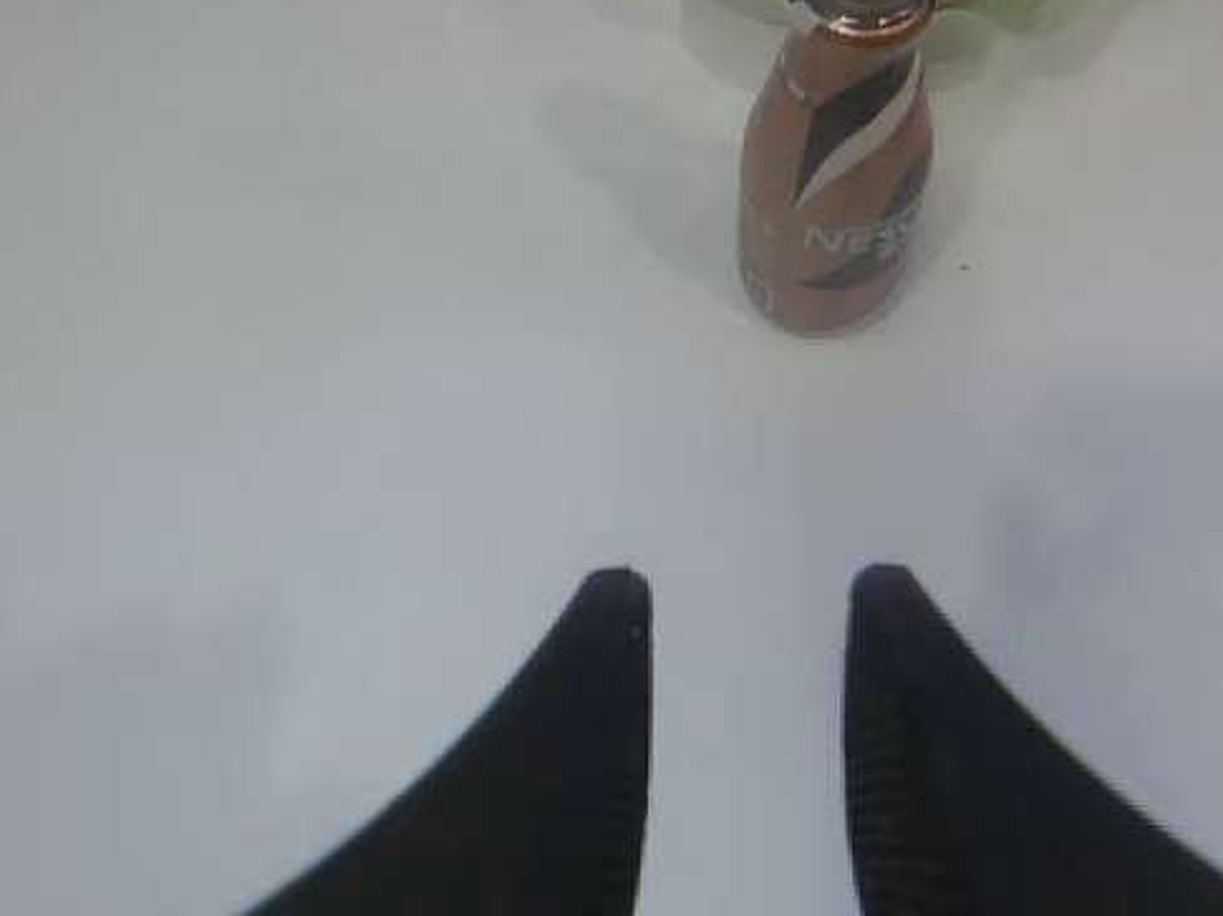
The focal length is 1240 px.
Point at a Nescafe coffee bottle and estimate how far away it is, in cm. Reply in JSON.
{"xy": [838, 137], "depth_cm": 34.0}
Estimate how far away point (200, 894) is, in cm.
33.4
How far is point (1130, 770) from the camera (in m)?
0.35
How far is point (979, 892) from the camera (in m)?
0.07
